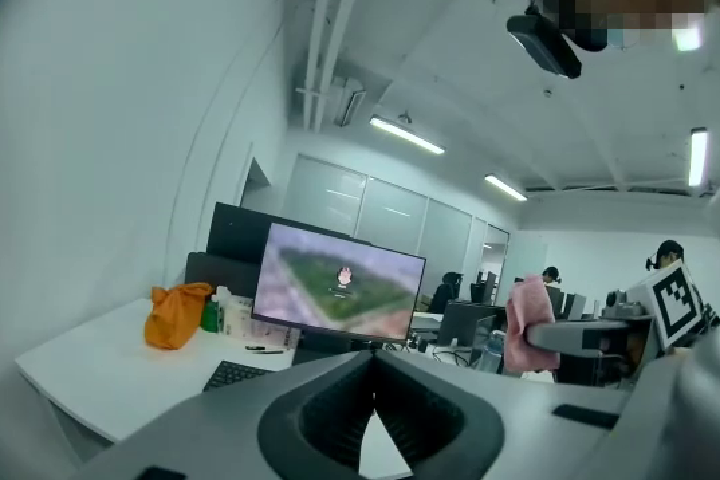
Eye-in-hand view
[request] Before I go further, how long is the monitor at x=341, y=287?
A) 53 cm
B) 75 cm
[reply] A)
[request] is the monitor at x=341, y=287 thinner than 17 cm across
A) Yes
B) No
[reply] B)
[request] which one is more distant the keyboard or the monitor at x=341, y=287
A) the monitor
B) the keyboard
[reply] A)
